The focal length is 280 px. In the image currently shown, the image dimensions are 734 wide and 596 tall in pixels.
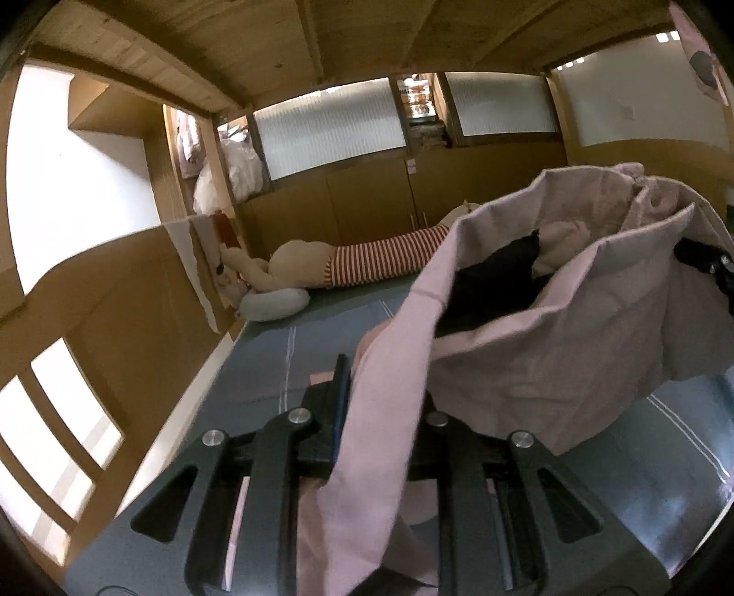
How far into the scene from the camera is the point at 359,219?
4.287ft

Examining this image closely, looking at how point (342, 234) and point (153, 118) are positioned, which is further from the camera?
point (153, 118)

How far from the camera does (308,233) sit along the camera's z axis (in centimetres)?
130.9

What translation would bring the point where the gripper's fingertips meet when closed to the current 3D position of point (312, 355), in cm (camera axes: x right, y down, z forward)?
(-13.2, 13.1, 58.4)

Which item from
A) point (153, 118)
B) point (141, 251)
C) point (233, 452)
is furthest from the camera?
point (153, 118)

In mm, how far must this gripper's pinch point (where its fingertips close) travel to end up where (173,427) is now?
656

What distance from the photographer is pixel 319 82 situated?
101.0 centimetres

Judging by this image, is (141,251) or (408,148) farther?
(408,148)

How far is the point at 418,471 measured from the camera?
66 millimetres

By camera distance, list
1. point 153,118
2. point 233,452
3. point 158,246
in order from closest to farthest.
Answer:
1. point 233,452
2. point 158,246
3. point 153,118

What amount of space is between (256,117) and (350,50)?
0.613m

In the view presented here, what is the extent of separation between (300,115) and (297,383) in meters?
1.242

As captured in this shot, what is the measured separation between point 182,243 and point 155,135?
218.3 cm

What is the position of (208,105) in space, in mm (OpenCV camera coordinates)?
(-683, -823, 900)

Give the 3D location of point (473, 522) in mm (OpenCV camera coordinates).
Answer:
(22, 46, 39)

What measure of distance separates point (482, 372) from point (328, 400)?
7.9 centimetres

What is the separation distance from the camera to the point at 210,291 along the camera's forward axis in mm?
872

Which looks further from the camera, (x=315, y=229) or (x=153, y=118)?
(x=153, y=118)

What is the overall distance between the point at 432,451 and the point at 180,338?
0.801m

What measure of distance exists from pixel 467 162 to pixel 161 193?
8.315ft

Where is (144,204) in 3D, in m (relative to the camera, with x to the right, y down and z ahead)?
(-1.953, -0.779, 1.863)

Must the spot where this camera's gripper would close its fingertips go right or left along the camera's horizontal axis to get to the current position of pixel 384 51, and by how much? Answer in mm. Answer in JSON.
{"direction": "right", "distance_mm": 84}

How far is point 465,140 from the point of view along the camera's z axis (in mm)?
1235

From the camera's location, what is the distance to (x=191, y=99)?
77.9 centimetres

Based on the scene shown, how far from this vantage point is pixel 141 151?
5.844 feet

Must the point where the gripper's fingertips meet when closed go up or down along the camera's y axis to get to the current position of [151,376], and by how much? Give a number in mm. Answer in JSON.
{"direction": "down", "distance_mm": 166}

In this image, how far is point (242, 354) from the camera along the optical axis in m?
0.810
